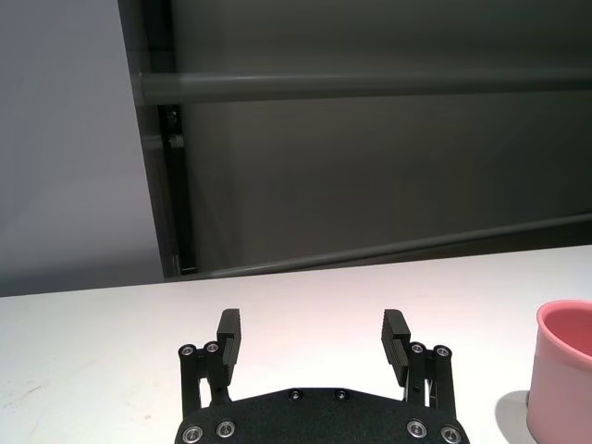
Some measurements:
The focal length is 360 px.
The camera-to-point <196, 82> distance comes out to 552 millimeters.
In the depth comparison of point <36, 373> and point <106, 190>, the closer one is point <36, 373>.
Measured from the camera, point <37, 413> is 259 millimeters away.
